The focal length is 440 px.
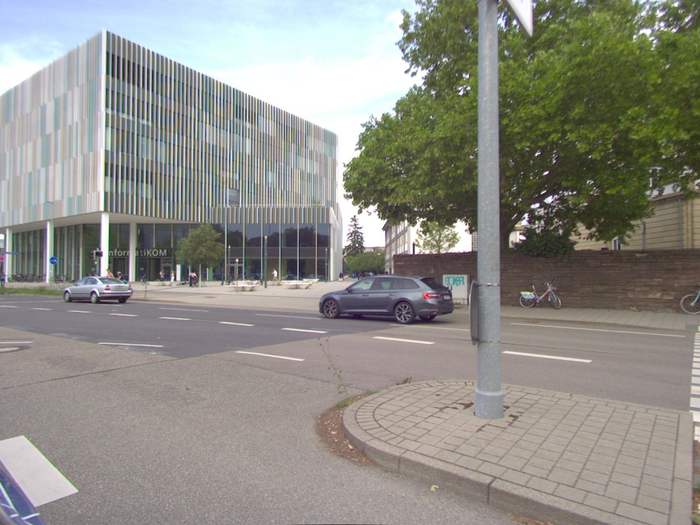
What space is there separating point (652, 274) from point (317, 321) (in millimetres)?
12714

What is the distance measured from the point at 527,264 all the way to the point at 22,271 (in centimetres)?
8250

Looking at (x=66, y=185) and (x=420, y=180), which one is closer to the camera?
(x=420, y=180)

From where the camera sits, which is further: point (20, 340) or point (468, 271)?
point (468, 271)

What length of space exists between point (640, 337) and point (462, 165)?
7.20 meters

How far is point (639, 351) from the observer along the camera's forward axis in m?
8.37

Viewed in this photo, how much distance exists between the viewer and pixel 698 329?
41.5 ft

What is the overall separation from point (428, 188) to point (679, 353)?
9101 millimetres

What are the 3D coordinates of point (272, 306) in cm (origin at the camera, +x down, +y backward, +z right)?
(218, -2215, -395)

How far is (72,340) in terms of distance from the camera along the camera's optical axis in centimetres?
936

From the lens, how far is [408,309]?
13.2 m

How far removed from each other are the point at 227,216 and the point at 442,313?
5164 cm

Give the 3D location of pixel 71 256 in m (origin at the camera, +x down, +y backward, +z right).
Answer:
(-0.80, -61.21, -39.56)

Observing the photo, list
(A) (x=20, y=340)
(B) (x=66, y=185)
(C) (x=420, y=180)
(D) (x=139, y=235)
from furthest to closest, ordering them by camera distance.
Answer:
(D) (x=139, y=235)
(B) (x=66, y=185)
(C) (x=420, y=180)
(A) (x=20, y=340)

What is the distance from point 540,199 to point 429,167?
8290 mm

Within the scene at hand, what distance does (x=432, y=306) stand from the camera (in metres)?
13.0

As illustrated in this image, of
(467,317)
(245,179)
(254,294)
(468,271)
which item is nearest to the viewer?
(467,317)

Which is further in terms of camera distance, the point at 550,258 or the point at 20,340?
the point at 550,258

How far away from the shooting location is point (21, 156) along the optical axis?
61053 mm

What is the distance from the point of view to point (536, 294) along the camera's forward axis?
59.6ft

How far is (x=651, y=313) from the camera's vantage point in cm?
1589

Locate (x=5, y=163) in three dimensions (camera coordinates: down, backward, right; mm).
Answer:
(-14432, -64327, -51608)

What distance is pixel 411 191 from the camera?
52.1 ft
